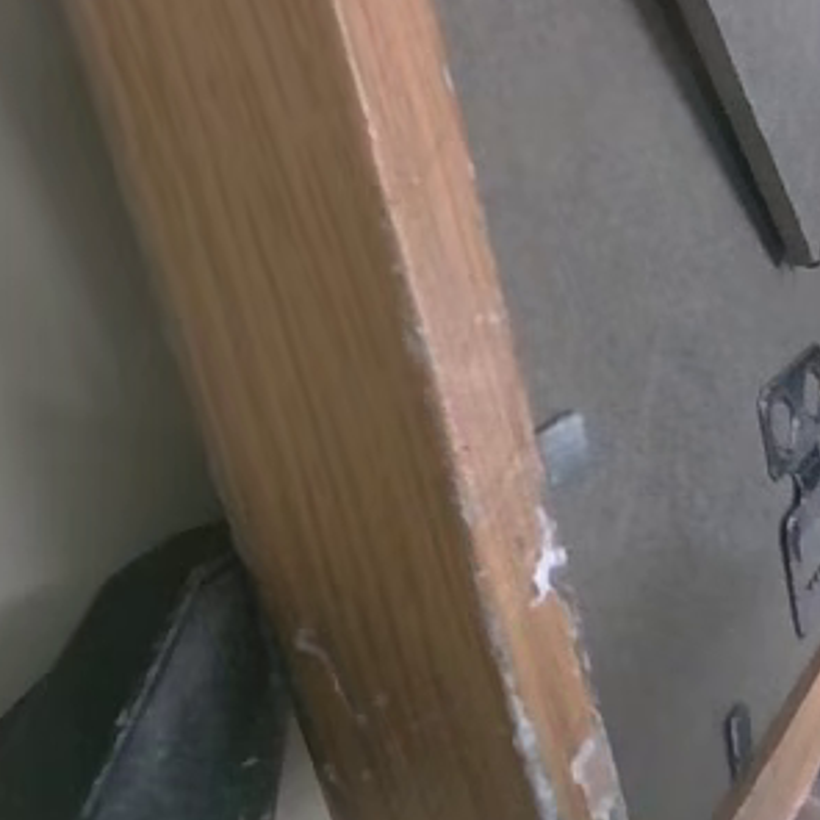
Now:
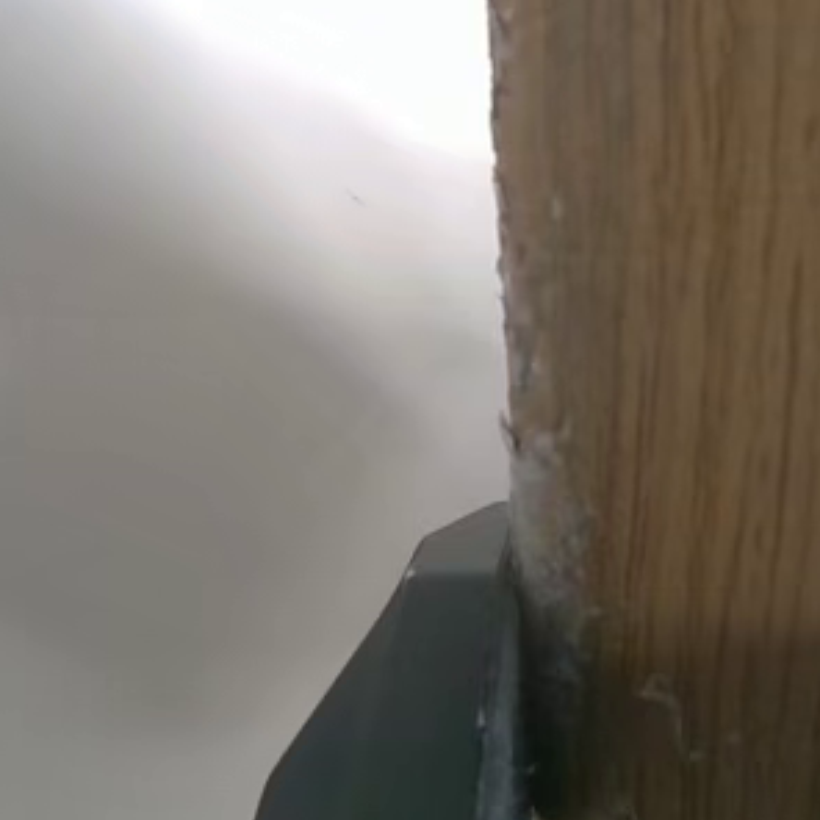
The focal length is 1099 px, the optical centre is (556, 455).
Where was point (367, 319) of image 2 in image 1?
hidden
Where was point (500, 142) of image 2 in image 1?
moved
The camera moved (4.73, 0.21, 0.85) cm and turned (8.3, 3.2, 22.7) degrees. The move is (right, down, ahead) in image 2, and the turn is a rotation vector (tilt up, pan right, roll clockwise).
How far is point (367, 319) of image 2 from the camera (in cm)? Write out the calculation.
Same point in image 1: hidden, so can't triangulate
Depth ≈ 19.4 cm
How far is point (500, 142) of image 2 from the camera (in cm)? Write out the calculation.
Same point in image 1: it moved, so can't triangulate
Depth ≈ 6.0 cm
